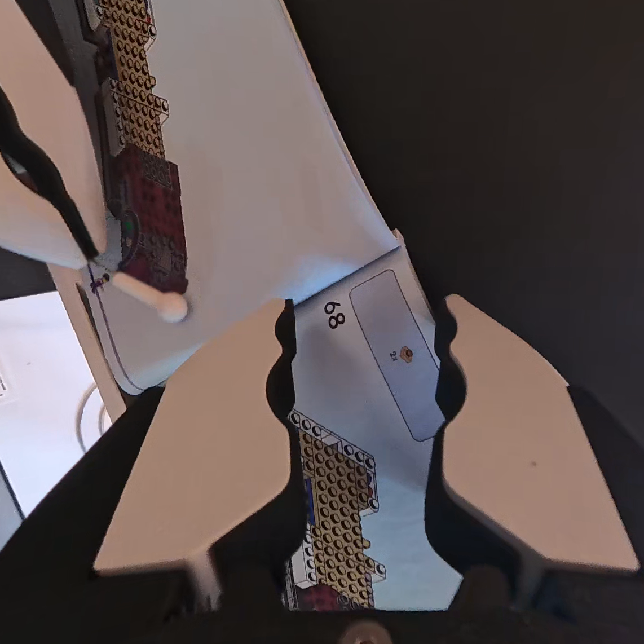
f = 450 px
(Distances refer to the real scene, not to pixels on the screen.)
Please estimate how far the spot at (303, 75) lies from the spot at (327, 267). No need to be exact. Write numbers in words.

Six centimetres.

Which has the larger depth value, the spot at (484, 349) or the spot at (303, 75)?

The spot at (303, 75).

Quick check: how far is the spot at (413, 537) from the spot at (227, 501)? No need to be exact. Write numbers in words.

Ten centimetres.

Not the pixel distance, the real one: how far is the spot at (69, 202) from the spot at (484, 349)? No need to be exact. Write numbers in words.

Fifteen centimetres.

Is the spot at (227, 501) or the spot at (327, 267) the nearer one?

The spot at (227, 501).

